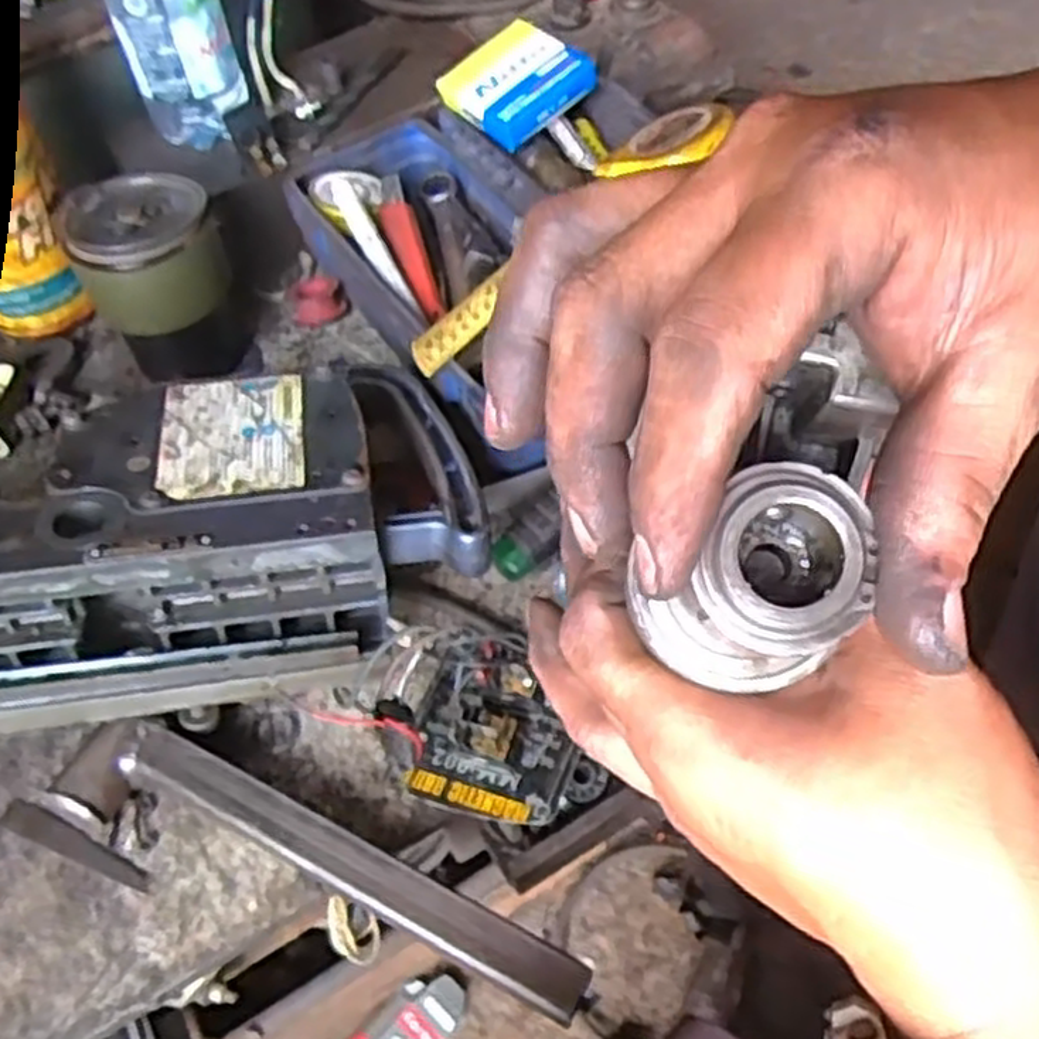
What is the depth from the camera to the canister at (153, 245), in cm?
59.6
